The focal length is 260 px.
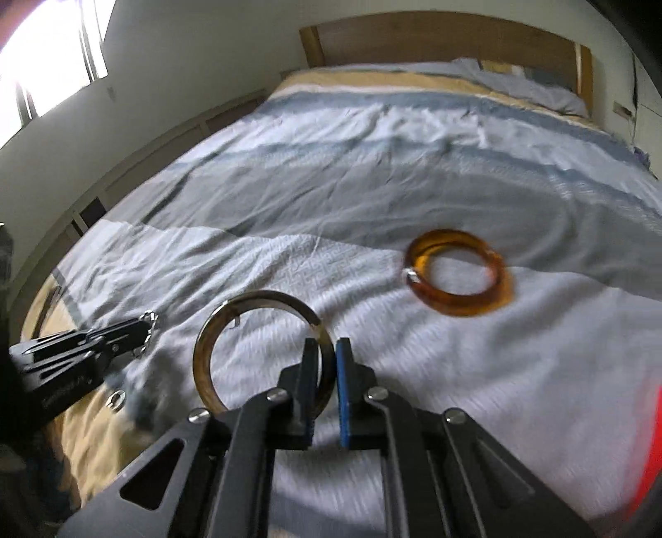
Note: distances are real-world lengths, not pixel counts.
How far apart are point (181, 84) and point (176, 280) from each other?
151.8cm

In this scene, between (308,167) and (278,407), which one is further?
(308,167)

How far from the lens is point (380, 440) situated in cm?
6.6

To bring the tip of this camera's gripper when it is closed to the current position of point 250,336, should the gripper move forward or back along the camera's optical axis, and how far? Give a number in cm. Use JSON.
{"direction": "forward", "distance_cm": 3.5}

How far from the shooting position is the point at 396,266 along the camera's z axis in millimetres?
180

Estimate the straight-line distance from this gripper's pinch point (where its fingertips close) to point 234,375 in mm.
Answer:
68

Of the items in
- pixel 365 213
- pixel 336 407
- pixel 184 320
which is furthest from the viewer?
pixel 365 213

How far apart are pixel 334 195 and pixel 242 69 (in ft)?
6.024

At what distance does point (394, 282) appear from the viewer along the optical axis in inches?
6.71

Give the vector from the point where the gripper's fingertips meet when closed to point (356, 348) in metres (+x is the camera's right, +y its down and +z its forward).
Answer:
(0.016, 0.004, 0.015)

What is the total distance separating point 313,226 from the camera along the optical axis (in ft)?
0.763

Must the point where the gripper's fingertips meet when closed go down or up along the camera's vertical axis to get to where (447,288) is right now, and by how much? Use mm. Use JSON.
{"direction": "up", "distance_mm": 30}

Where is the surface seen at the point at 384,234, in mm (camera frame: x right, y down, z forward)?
(48, -37, 205)

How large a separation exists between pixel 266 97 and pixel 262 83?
130 mm

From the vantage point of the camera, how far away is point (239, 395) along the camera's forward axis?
138mm

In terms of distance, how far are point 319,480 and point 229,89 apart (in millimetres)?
1937

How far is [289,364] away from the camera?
14.6 centimetres

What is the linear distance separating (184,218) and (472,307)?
353 millimetres

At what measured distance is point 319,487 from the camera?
9.5 centimetres

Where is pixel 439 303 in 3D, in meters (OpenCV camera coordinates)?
(0.072, 0.016, 0.151)

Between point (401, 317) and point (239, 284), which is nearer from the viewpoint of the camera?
point (401, 317)

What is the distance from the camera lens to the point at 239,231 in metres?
0.255

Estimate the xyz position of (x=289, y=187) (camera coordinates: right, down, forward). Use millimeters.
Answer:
(-47, -113, 299)

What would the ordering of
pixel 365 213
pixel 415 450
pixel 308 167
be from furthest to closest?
pixel 308 167 → pixel 365 213 → pixel 415 450

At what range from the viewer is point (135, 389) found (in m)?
0.147

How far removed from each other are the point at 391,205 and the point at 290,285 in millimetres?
123

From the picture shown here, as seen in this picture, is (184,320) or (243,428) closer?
(243,428)
